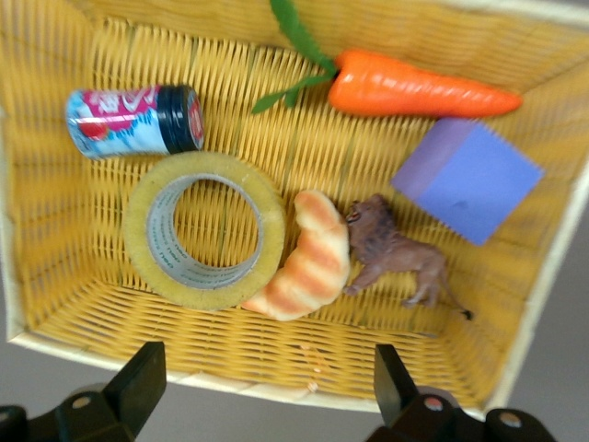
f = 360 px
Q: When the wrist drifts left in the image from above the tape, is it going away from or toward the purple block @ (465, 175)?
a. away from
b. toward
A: a
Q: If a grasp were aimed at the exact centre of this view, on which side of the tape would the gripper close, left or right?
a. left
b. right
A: b
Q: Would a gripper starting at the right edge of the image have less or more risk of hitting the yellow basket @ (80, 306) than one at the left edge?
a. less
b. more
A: a
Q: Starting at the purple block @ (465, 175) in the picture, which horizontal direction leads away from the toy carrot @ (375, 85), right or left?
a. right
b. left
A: a
